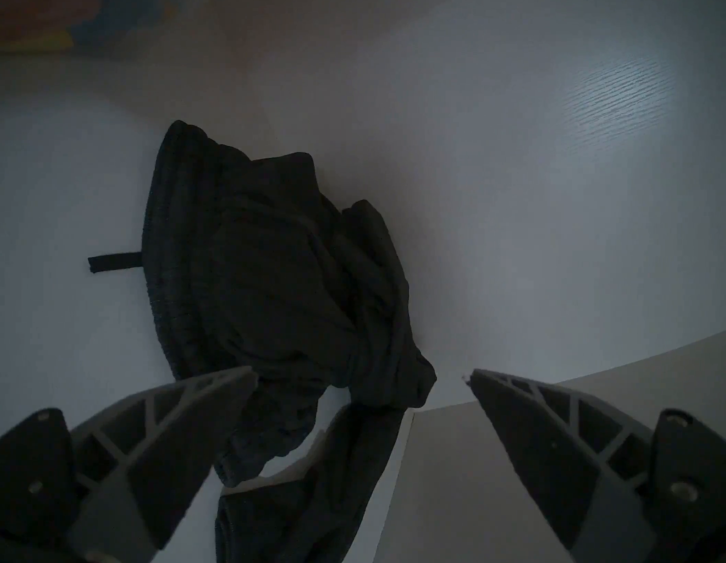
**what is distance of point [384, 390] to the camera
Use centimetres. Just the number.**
32.2

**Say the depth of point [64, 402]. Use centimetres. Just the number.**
13.9

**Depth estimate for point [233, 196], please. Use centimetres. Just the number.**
24.1

